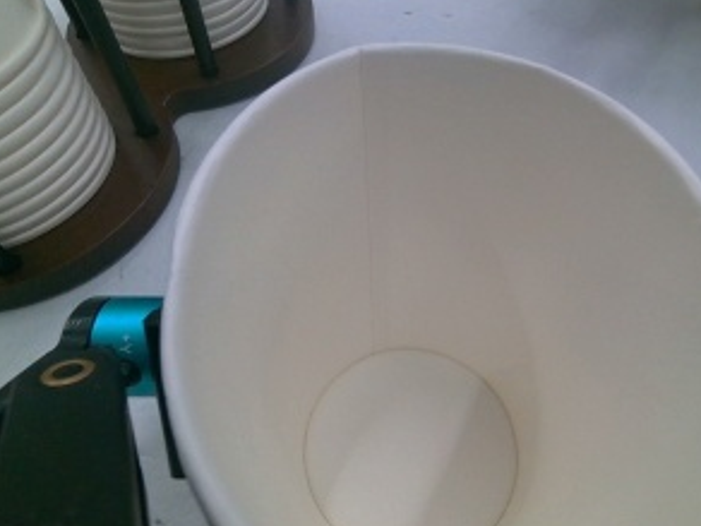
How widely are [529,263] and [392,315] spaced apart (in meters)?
0.04

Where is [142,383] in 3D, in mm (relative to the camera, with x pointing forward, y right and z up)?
(83, -32, -19)

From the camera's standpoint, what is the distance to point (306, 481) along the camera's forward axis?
11.4 cm

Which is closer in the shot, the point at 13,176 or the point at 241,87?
the point at 13,176

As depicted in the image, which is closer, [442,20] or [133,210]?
[133,210]

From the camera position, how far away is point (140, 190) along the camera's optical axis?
0.18m

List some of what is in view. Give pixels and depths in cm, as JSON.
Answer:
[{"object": "cup", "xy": [447, 335], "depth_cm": 13.5}]

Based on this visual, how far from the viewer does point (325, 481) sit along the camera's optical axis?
117 millimetres

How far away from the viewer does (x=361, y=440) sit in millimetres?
126

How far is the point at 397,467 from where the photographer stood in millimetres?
120

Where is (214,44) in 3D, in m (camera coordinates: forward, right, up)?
(0.215, -0.055, 0.089)

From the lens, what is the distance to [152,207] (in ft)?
0.59

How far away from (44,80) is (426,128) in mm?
114

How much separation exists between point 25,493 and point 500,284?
0.09 meters

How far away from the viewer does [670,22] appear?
242 mm

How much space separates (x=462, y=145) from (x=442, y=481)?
0.245 ft

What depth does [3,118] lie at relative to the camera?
140mm

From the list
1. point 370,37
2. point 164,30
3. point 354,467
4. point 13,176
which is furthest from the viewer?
point 370,37
